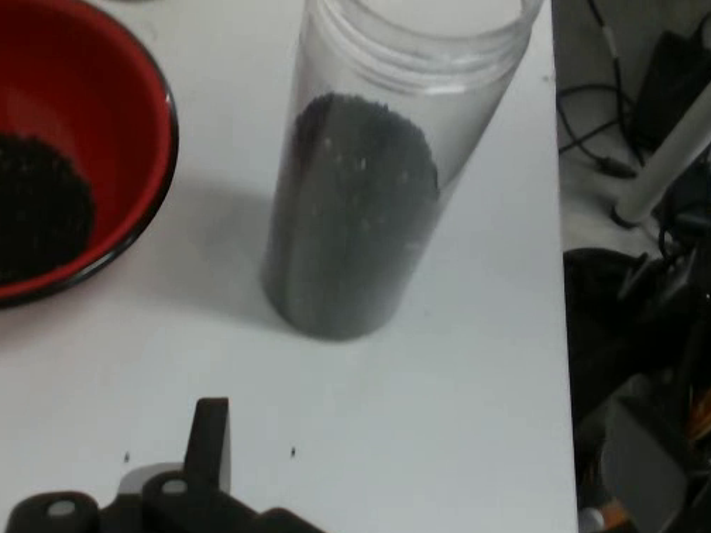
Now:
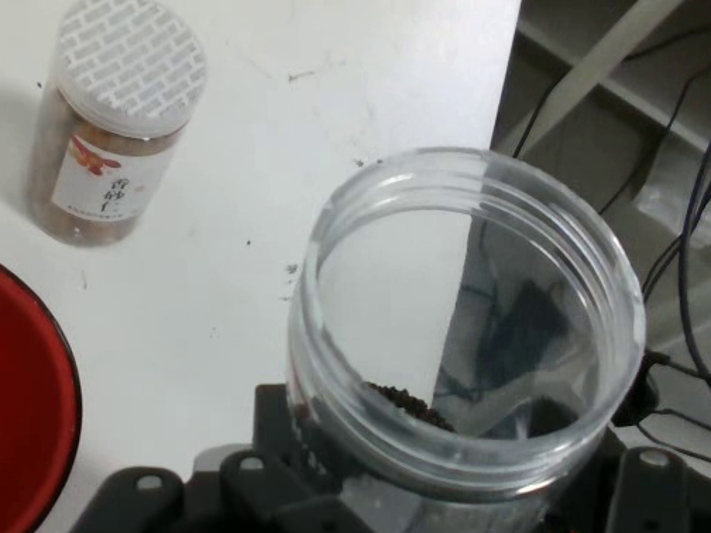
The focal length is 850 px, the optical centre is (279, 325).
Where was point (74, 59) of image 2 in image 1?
out of view
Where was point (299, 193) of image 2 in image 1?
out of view
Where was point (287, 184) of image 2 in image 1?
out of view
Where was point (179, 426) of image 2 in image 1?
hidden
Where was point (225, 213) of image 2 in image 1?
out of view
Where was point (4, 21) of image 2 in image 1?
out of view
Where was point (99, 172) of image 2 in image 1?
out of view
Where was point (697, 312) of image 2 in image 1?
out of view
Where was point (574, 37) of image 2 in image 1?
out of view
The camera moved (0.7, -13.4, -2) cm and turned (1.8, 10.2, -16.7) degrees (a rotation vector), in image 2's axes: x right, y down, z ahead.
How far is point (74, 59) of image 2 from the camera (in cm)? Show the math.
Same point in image 1: out of view, so can't triangulate
Depth ≈ 35.1 cm
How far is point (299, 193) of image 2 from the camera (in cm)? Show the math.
Same point in image 1: out of view, so can't triangulate
Depth ≈ 52.3 cm
